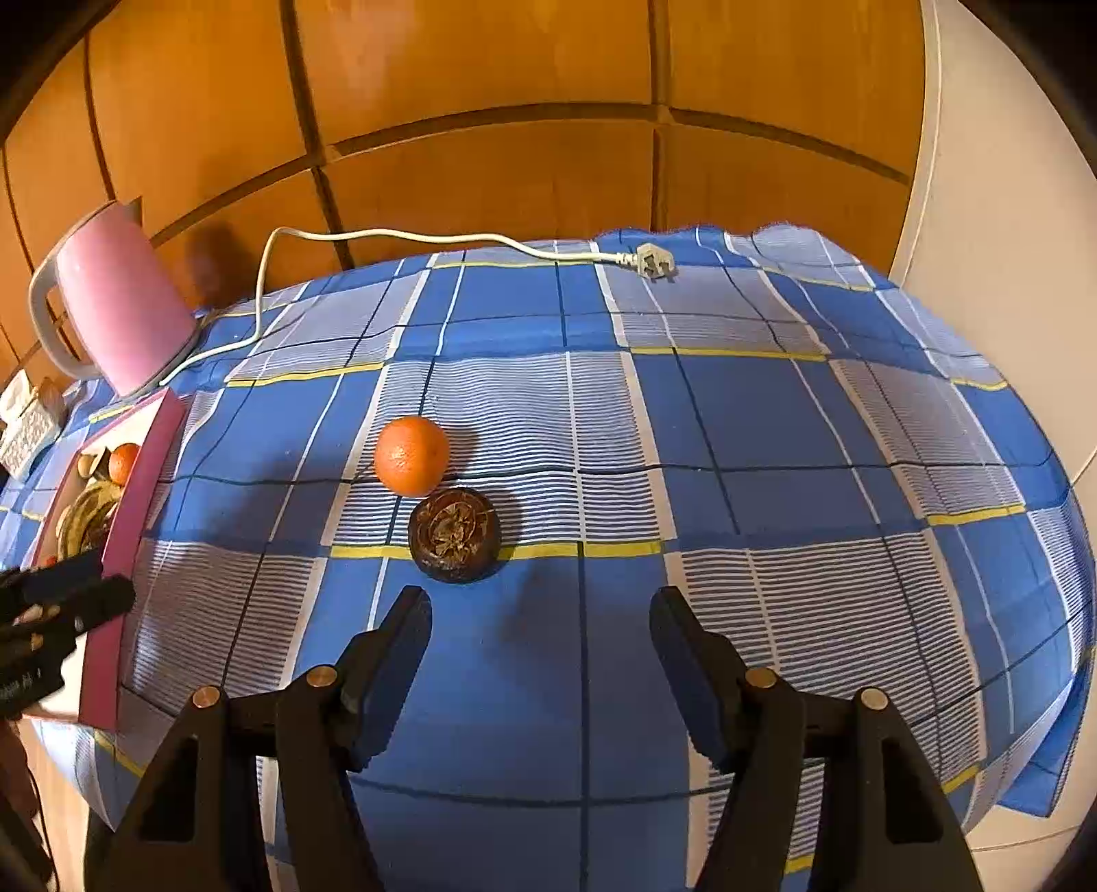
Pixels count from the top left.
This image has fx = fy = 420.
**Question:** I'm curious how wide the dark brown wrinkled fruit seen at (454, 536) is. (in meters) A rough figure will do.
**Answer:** About 0.04 m across.

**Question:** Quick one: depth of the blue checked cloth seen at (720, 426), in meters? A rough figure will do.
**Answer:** Estimated at 0.23 m.

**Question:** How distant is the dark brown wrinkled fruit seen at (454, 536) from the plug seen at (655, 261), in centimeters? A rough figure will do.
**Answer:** About 31 cm.

